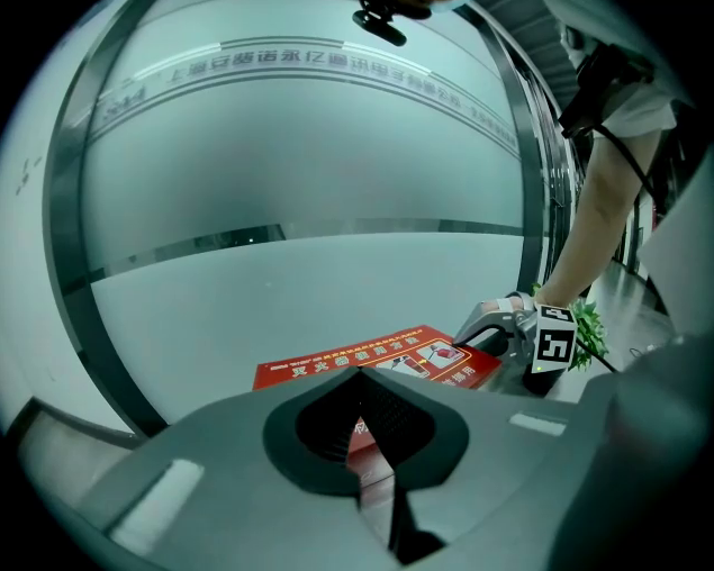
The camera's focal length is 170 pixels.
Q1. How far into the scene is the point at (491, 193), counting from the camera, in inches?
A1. About 22.2 in

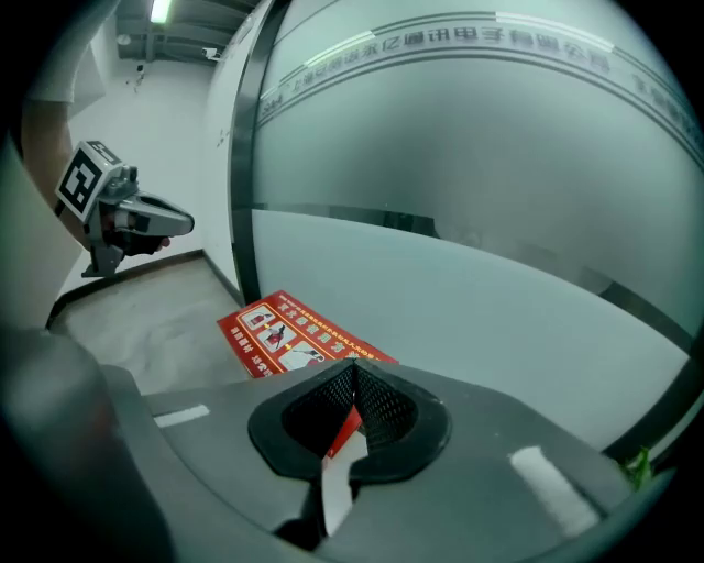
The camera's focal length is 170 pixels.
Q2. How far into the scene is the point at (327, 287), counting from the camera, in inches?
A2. About 23.2 in

